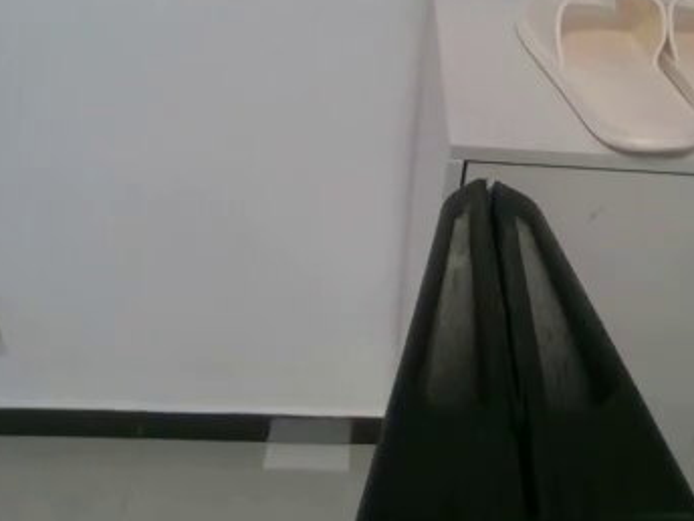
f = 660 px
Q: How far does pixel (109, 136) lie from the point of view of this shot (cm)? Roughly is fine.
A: 77 centimeters
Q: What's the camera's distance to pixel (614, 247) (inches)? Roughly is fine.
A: 17 inches
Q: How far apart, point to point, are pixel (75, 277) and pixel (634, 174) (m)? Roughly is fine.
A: 0.76 meters
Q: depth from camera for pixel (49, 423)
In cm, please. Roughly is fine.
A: 113 centimeters
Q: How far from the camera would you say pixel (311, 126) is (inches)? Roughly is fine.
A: 29 inches
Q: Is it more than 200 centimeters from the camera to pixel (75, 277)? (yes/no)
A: No
